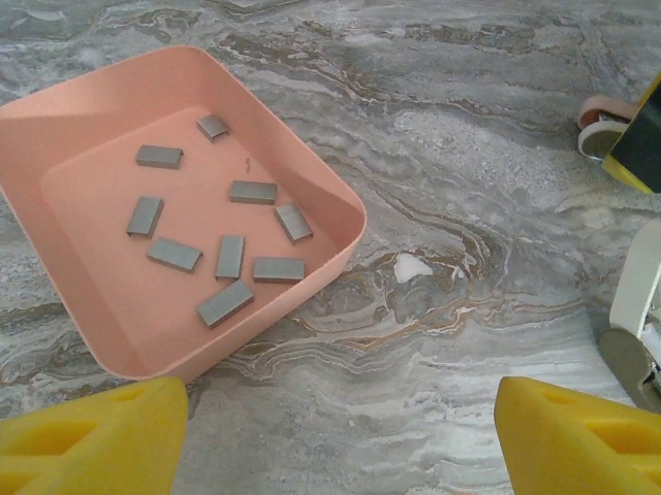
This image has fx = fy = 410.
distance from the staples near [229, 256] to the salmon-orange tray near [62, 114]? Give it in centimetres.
13.1 centimetres
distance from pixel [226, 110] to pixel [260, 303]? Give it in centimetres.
13.4 centimetres
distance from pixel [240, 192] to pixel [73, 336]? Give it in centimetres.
11.4 centimetres
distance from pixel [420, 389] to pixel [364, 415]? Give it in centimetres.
3.0 centimetres
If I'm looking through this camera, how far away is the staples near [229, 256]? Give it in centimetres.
21.7 centimetres
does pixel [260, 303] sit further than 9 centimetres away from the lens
yes
